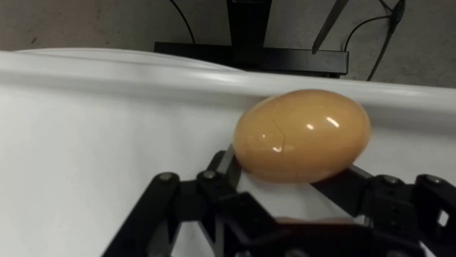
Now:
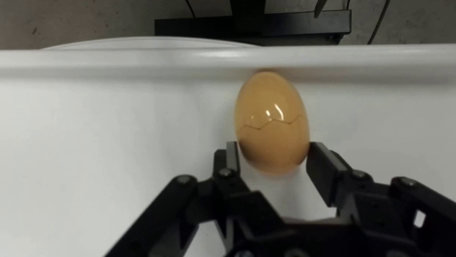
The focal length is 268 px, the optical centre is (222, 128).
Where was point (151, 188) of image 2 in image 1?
[111, 221]
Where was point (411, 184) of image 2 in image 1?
on the gripper
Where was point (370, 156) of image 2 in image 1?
hidden
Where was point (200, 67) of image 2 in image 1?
[181, 88]
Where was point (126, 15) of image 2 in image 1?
[128, 35]
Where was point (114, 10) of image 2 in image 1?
[117, 29]
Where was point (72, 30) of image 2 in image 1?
[72, 44]
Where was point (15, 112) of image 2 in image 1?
out of view
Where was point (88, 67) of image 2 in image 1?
[55, 76]
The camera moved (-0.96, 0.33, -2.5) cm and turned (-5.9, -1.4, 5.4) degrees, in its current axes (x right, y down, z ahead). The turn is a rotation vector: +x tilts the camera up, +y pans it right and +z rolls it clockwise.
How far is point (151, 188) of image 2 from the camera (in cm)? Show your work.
Match in image 1: (111, 221)
Lens distortion: small
Corrected for the turn = (111, 221) rotated by (5.9, 1.4, -5.4) degrees = (129, 200)
Disparity in x = 129 - 151 = -22 px
Pixels from centre = 129 - 222 = -93 px
Depth = (focal length × move right - pixels from centre × move ahead) / disparity = (268 × (-0.96) - (-93) × (-2.5)) / (-22) = (-257.28 - 232.5) / (-22) = -489.78 / (-22) = 22.3 cm
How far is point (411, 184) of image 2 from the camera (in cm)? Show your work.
Match in image 1: it moves with the camera, so can't triangulate
Estimated depth ≈ 11.7 cm
